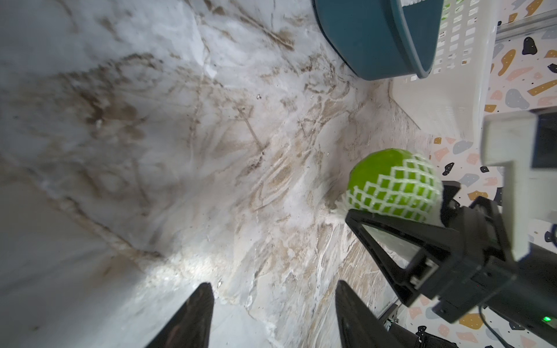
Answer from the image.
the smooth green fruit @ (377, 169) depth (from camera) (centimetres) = 17
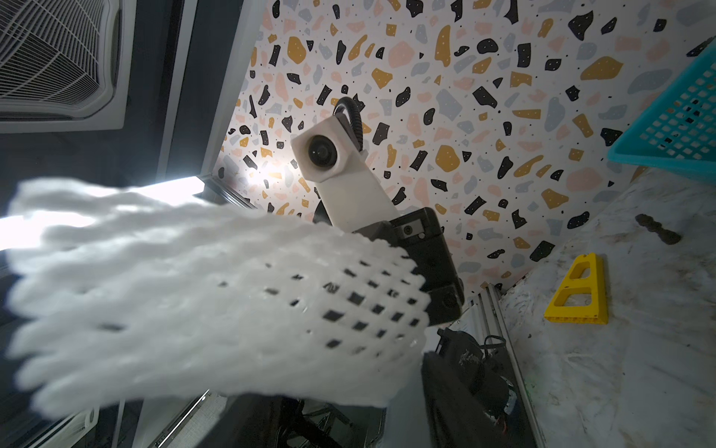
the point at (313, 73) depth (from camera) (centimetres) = 70
